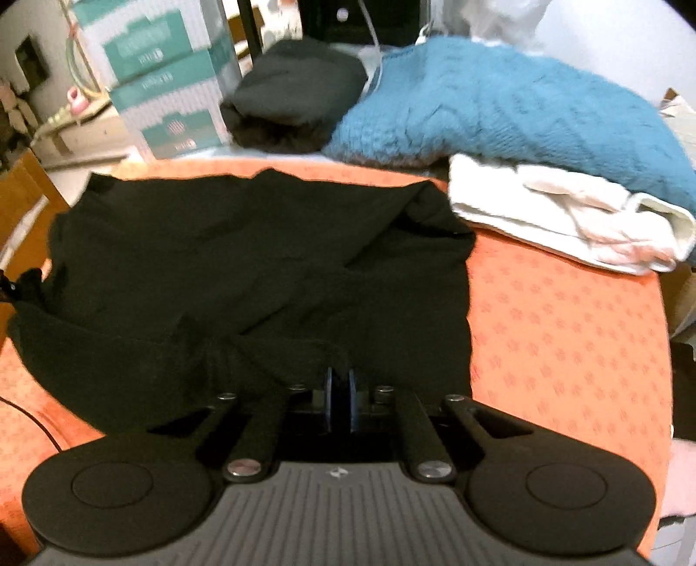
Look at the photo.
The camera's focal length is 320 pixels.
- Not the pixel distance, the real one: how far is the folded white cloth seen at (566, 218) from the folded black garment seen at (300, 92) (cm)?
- approximately 31.5 cm
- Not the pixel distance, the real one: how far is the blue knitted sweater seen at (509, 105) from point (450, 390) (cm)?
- approximately 25.9 cm
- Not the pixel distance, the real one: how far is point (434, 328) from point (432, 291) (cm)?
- approximately 3.2 cm
